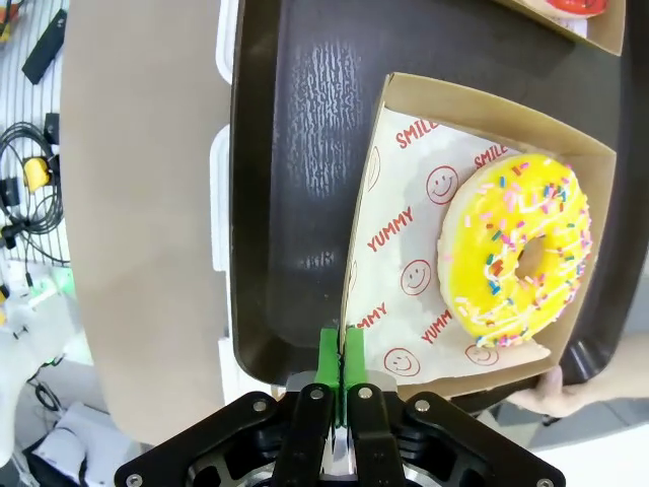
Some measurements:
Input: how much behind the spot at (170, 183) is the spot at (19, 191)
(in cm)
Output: 14.6
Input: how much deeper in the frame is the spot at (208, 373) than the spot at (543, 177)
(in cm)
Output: 38.1
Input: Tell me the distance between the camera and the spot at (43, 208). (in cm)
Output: 58.2
